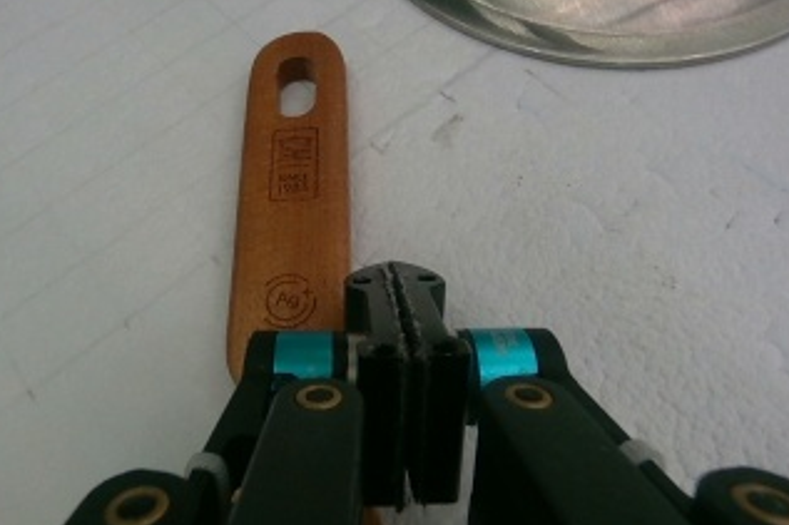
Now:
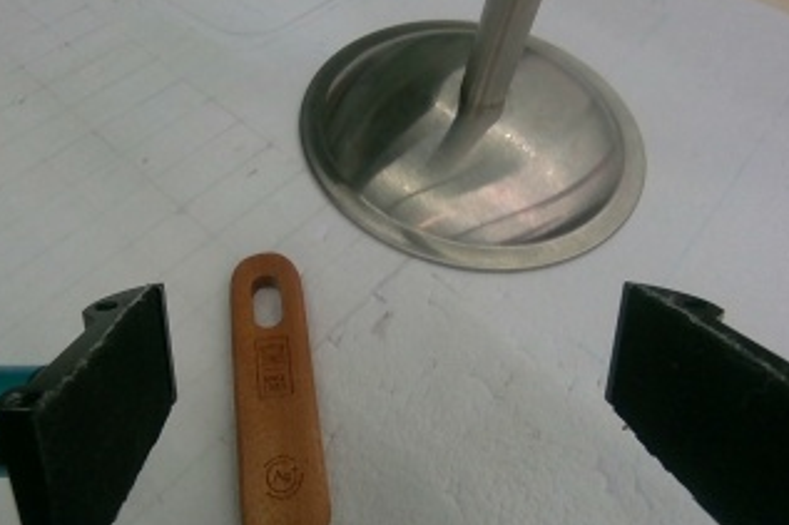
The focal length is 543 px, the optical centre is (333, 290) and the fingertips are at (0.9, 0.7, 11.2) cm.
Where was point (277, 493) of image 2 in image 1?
[278, 321]
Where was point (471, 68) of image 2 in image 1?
out of view
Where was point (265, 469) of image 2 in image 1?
[265, 290]
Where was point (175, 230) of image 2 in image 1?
[188, 16]
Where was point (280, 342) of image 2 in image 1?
[307, 134]
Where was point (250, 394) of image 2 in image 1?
[257, 195]
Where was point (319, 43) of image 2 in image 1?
out of view
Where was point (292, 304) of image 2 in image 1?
[330, 91]
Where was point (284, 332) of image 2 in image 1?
[315, 122]
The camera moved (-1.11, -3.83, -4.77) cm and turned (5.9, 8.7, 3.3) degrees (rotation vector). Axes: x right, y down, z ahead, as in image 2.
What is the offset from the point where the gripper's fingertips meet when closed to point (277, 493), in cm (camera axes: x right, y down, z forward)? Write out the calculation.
Match in image 1: (278, 321)
Lens distortion: small
With the camera's turn undone = (278, 321) rotated by (-5.9, -8.7, -3.3) degrees = (195, 385)
Parallax in y = 385 − 493 = -108 px
Pixels from centre = 385 − 290 = 95 px
Depth = (focal length × move down − pixels from centre × move ahead) ÷ parallax = (543 × (-3.83) − 95 × (-4.77)) ÷ (-108) = (-2079.69 − (-453.15)) ÷ (-108) = -1626.54 ÷ (-108) = 15.1 cm
Right of the camera = (x − centre x) × depth ÷ focal length = (277 − 333) × 15.1 ÷ 543 = -1.6 cm
Down from the camera = (y − centre y) × depth ÷ focal length = (493 − 290) × 15.1 ÷ 543 = 5.6 cm
Offset = (right, down, depth) − fingertips = (-1.6, 5.6, 15.1) − (0.9, 0.7, 11.2) = (-2.5, 4.9, 3.9) cm
Is that point where the fingertips would close? no
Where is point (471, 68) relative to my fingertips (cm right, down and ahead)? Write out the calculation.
Match in image 1: out of view, so can't triangulate
Depth ≈ 20.9 cm
Right of the camera = (x − centre x) × depth ÷ focal length = (471 − 333) × 20.9 ÷ 543 = 5.3 cm
Down from the camera = (y − centre y) × depth ÷ focal length = (68 − 290) × 20.9 ÷ 543 = -8.5 cm
Offset = (right, down, depth) − fingertips = (5.3, -8.5, 20.9) − (0.9, 0.7, 11.2) = (4.4, -9.2, 9.7) cm
Is that point where the fingertips would close? no
